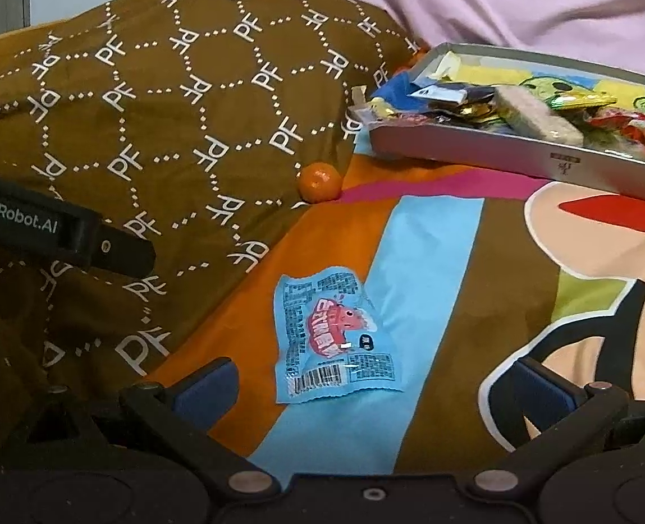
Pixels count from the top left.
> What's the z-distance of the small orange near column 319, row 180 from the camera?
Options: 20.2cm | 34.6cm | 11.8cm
34.6cm
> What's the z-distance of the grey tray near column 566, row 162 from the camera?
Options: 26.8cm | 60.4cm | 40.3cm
26.8cm
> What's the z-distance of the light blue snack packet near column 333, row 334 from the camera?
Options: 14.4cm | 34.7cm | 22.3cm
22.3cm
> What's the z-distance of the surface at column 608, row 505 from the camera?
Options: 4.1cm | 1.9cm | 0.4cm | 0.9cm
4.1cm
